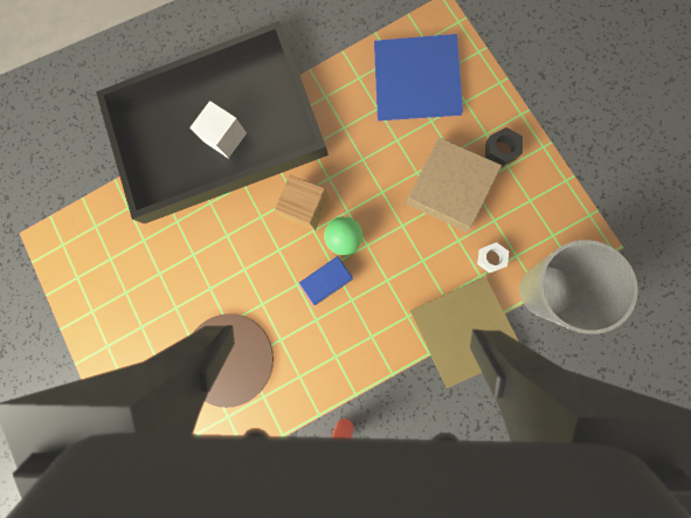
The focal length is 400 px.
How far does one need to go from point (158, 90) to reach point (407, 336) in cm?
39.3

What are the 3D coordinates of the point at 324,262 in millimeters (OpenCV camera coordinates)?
(-22, 4, 420)

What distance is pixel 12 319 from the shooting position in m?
0.44

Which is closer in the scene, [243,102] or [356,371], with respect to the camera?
[356,371]

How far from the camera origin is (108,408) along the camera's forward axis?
76 mm

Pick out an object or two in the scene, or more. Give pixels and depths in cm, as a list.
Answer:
- ball (343, 235): 38.3 cm
- cube (302, 202): 39.0 cm
- coaster (241, 363): 40.9 cm
- cup (581, 288): 38.3 cm
- tile (455, 326): 39.3 cm
- nut (502, 257): 39.9 cm

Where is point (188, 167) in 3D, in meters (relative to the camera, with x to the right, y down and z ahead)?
(-0.175, -0.101, 0.442)

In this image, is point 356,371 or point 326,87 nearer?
point 356,371

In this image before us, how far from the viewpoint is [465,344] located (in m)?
0.39

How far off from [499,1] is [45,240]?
1.890 ft

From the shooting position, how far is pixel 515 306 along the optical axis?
40.1 cm

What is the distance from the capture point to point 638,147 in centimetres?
41.3

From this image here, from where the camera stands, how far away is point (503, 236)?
1.347 ft

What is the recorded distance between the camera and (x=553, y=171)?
0.41 meters

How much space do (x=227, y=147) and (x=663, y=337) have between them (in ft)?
1.57

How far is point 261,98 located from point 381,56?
141 millimetres

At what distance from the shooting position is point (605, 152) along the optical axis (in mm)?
414
